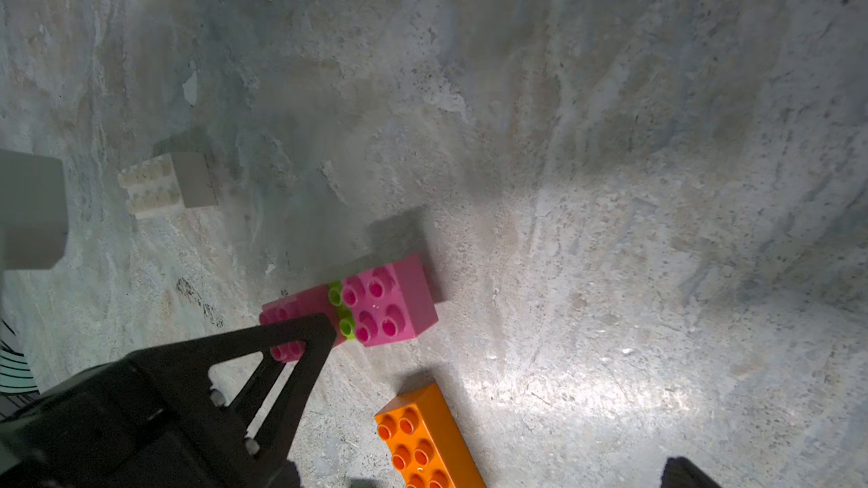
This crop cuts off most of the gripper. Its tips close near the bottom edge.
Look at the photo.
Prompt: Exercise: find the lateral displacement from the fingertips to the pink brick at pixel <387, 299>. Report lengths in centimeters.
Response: 4.0 cm to the left to line up with the pink brick at pixel <387, 299>.

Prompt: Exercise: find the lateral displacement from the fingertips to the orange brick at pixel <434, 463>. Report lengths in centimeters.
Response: 2.1 cm to the left to line up with the orange brick at pixel <434, 463>.

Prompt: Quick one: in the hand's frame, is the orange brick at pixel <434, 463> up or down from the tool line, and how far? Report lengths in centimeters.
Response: The TCP, moving up or down in the gripper's own frame to center on the orange brick at pixel <434, 463>, needs to go 7.3 cm down.

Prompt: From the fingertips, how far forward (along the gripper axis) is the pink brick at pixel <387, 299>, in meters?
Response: Around 0.078 m forward.

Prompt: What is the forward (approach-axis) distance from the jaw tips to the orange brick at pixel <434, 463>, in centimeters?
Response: 6.0 cm ahead.

